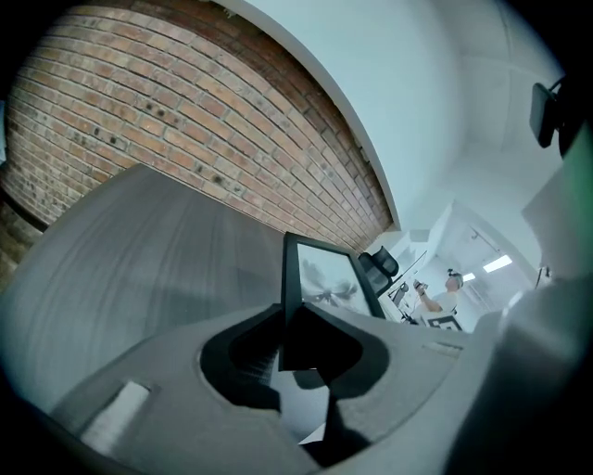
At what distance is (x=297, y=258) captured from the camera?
14.6cm

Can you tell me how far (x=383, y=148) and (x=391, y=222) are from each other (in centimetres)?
104.5

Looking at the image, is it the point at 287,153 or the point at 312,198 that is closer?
the point at 287,153

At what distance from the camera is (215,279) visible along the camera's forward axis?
1.035ft

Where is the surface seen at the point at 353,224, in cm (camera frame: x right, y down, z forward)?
(48.9, -9.3, 113.1)

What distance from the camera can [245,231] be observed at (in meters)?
0.582

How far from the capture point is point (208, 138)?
0.437 m

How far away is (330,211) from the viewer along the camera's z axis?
93.1 centimetres

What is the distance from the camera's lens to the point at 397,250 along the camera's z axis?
145.1 cm

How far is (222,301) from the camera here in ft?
0.933

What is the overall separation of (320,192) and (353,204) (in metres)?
0.333

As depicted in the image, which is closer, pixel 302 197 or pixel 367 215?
pixel 302 197

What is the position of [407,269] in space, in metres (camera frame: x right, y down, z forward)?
(2.012, 0.605, 2.102)

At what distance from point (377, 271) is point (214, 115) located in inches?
63.11

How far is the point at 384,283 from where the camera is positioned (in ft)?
4.113

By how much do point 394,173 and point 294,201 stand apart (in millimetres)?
665

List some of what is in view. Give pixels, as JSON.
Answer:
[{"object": "red brick wall", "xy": [185, 112]}]

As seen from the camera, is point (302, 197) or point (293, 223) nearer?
point (302, 197)
